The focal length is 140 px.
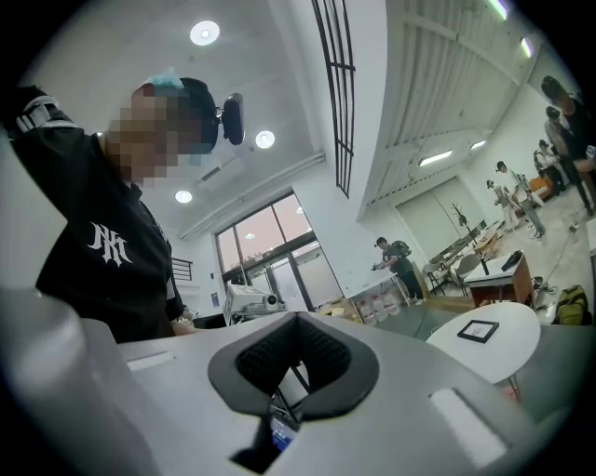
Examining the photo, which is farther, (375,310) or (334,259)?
(334,259)

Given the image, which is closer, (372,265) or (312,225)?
(372,265)

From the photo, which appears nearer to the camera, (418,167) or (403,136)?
(403,136)

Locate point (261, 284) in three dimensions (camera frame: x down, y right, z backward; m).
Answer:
(1.304, -1.104, -4.099)

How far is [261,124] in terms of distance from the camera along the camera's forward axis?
312.8 cm

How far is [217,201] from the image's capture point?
4.61 metres

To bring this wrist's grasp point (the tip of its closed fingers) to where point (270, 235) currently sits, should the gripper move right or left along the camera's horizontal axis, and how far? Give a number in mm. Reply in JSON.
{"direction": "left", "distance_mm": 866}

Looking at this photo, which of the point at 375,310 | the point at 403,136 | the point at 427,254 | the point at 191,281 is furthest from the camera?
the point at 191,281

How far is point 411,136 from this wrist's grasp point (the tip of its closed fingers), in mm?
3124

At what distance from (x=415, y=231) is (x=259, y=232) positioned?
478.3 centimetres

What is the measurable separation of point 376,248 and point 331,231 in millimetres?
1256

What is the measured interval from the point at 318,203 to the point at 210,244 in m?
4.06

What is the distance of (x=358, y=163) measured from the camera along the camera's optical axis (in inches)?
83.49

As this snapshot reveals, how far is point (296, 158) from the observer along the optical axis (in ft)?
13.89

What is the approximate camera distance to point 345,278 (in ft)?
11.05

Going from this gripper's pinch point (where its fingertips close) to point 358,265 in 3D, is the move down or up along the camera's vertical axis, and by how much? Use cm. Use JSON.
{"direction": "down", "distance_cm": 53.8}

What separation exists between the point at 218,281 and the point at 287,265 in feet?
7.95

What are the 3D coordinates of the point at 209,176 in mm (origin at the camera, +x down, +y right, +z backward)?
(-1762, -2342, -3218)

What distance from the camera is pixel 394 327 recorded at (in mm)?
1887

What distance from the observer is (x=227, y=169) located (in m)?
3.79

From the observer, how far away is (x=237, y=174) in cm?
407.1

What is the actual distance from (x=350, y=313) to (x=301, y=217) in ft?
9.86

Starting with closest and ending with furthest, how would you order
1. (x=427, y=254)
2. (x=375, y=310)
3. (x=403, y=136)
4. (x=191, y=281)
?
1. (x=403, y=136)
2. (x=375, y=310)
3. (x=427, y=254)
4. (x=191, y=281)

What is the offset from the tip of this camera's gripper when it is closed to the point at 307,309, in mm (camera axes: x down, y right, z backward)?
(1757, 276, -3475)

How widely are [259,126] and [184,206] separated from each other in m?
3.69

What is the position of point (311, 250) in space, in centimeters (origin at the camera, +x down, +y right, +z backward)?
(24.9, 39.4, -402.3)

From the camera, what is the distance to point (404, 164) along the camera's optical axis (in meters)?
2.37
